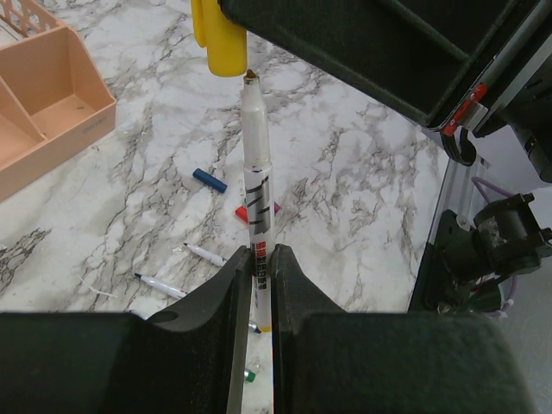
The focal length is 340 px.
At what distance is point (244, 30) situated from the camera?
8.8 cm

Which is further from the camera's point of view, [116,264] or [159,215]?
[159,215]

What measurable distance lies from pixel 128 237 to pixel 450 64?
315mm

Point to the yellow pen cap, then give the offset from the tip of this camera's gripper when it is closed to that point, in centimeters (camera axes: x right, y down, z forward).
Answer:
(226,43), offset (-0.7, -6.2, -6.2)

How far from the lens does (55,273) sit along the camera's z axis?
11.62 inches

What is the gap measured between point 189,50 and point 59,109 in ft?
0.69

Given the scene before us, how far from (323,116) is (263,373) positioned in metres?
0.40

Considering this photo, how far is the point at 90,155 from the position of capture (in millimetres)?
359

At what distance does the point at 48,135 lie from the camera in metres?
0.35

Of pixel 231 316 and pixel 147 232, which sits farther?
pixel 147 232

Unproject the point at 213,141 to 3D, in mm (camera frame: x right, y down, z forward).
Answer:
(-85, -90, 437)

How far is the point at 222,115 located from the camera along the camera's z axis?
0.47m

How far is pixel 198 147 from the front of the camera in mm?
423

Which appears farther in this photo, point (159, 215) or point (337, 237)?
point (337, 237)

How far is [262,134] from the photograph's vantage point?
105 millimetres

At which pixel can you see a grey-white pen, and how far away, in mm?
(255,172), 113 mm

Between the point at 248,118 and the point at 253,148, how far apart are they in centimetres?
1.0

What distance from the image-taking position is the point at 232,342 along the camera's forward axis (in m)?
0.08

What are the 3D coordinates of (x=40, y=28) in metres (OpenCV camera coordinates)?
(-0.235, -0.181, 0.331)
